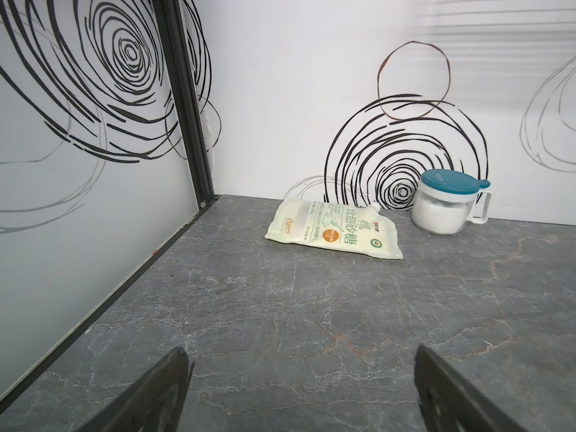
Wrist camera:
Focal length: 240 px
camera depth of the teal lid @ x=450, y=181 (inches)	14.4
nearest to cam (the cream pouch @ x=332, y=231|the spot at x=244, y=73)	cream pouch @ x=332, y=231
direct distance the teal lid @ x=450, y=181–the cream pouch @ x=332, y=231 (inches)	7.9
